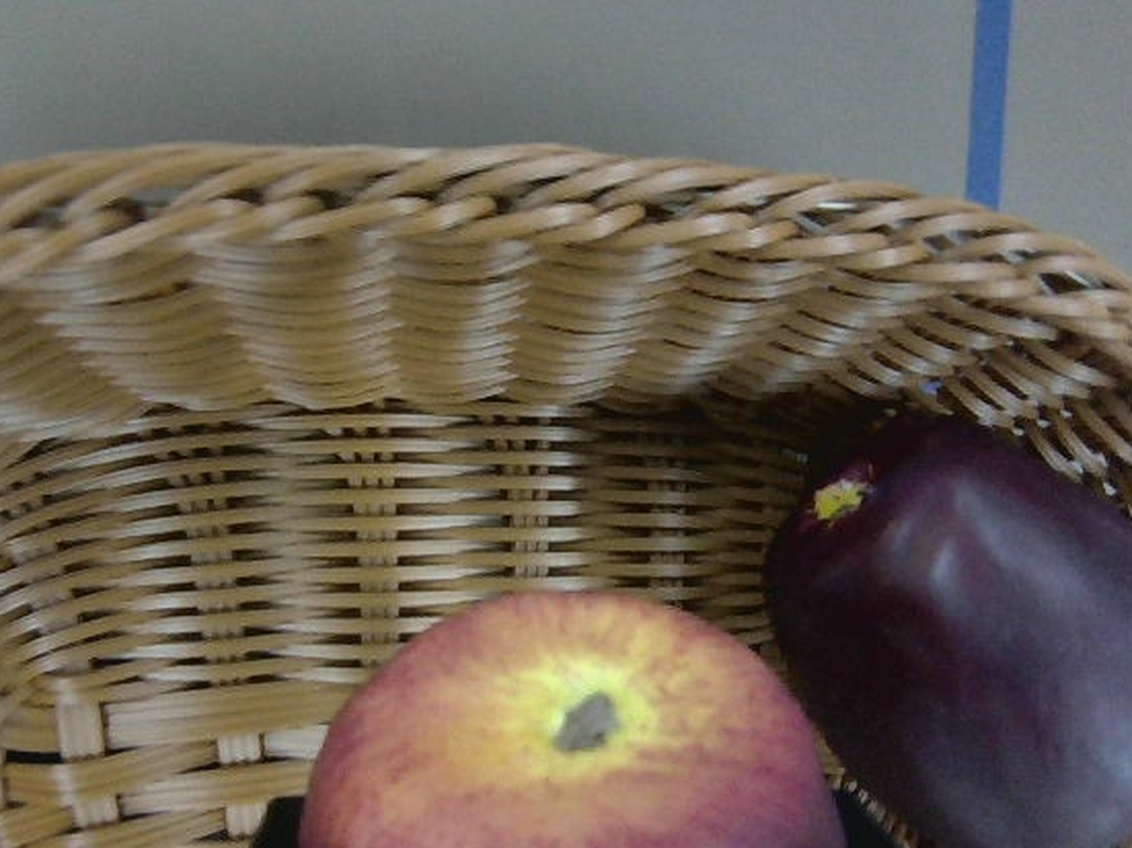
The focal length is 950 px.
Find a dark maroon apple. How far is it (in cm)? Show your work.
Pixel: (956, 586)
Edge pixels: (953, 417), (953, 844)
Span in the image = 844 - 417 = 427 px
Physical span: about 8.8 cm
Distance = focal length * physical span / span in the image = 950 * 8.8 / 427 = 19.6 cm
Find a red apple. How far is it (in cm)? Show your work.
Pixel: (572, 787)
Edge pixels: (311, 785), (826, 785)
Span in the image = 826 - 311 = 515 px
Physical span: about 7.2 cm
Distance = focal length * physical span / span in the image = 950 * 7.2 / 515 = 13.3 cm
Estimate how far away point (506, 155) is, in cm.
14.9
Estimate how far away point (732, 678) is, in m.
0.14
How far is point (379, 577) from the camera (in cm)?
20.9
